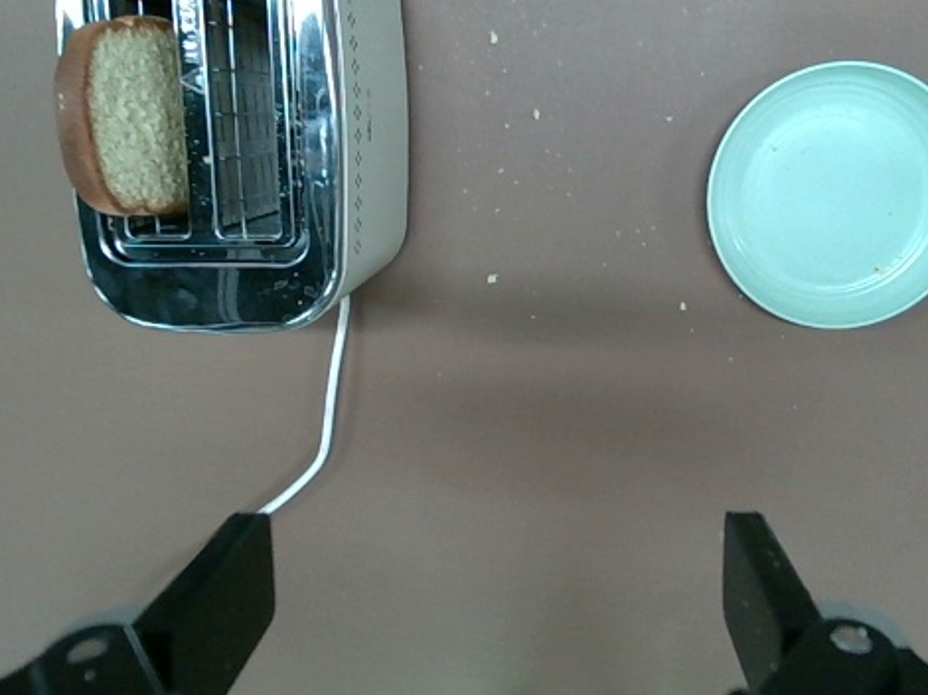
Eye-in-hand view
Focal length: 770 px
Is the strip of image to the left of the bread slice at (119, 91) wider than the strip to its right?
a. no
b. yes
a
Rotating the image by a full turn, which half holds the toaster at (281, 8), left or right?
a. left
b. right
a
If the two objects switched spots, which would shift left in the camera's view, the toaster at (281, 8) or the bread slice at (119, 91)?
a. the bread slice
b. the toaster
b
